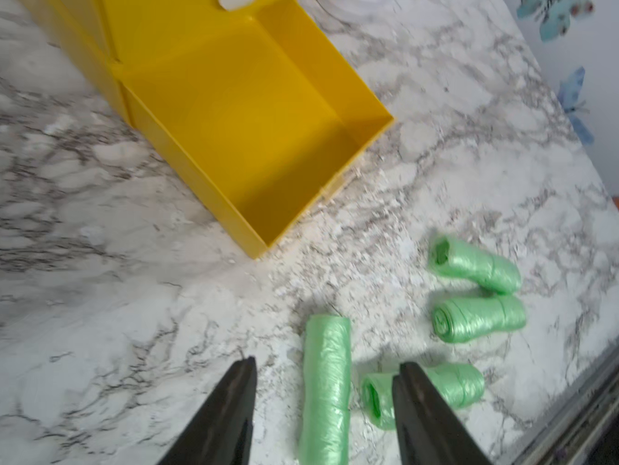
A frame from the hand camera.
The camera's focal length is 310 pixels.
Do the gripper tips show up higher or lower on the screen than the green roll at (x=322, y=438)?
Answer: Higher.
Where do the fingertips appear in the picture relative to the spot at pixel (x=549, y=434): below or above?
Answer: Above.
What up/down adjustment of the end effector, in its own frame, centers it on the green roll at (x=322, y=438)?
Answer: Down by 157 mm.
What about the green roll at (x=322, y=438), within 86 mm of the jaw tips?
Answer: No.
